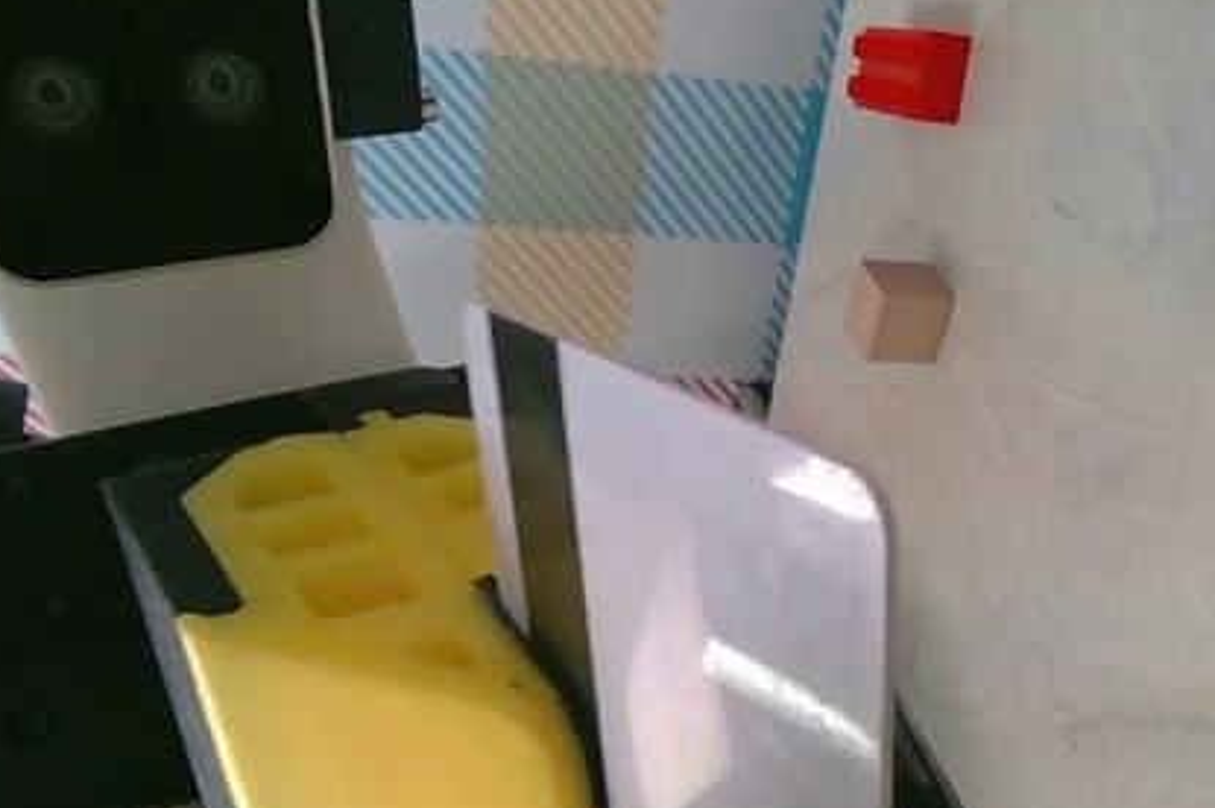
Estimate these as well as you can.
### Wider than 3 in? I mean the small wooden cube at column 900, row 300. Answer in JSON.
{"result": false}

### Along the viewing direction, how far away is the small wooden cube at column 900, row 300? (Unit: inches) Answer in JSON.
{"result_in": 17.4}

